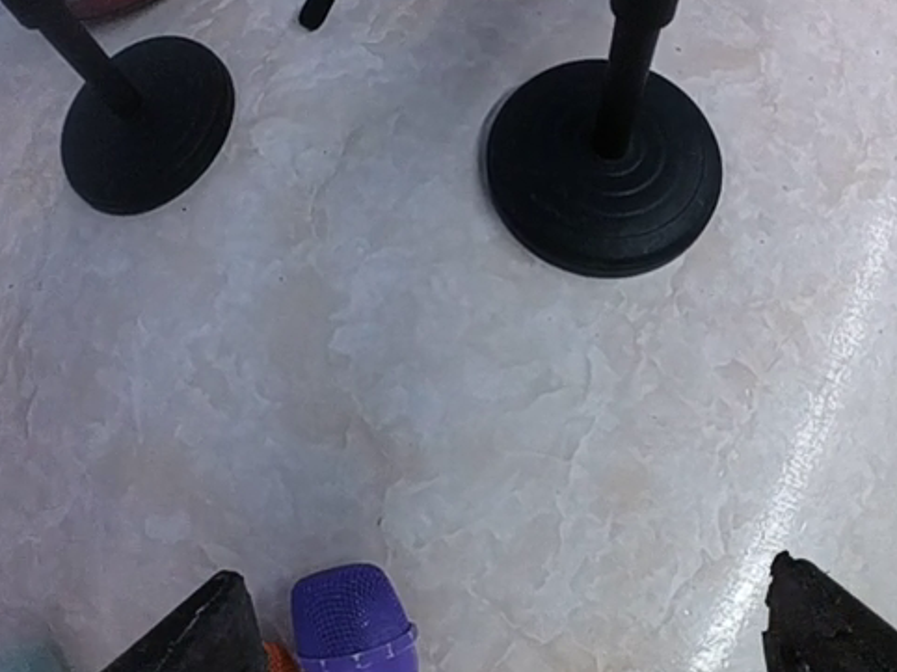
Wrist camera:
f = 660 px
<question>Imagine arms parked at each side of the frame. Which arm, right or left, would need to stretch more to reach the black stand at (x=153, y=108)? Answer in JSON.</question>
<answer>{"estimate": "right"}</answer>
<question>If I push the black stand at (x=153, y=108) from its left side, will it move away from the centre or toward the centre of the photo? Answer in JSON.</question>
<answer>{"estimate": "toward the centre"}</answer>
